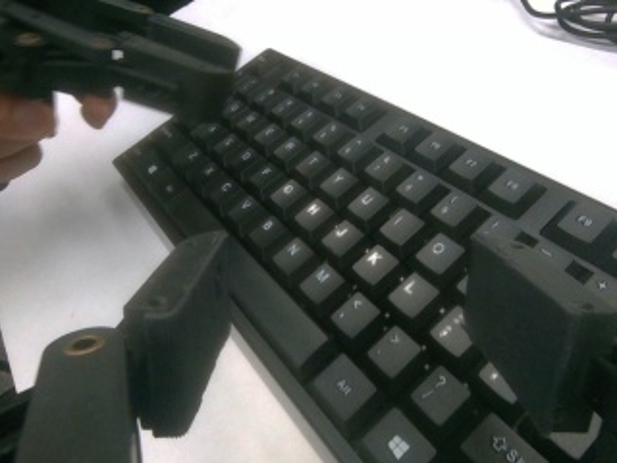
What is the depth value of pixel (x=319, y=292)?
Roughly 0.158 m from the viewpoint.
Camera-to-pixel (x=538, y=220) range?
0.153 m or so.
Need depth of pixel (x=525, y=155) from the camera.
Maybe 0.198 m.
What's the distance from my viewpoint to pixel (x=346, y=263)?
It's roughly 0.165 m from the lens.
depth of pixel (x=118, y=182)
Somewhere near 0.266 m.
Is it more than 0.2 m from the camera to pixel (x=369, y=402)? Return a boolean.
False
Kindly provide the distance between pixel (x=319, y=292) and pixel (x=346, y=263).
Looks like 0.016 m.
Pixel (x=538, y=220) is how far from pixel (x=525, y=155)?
Best guess: 0.058 m.
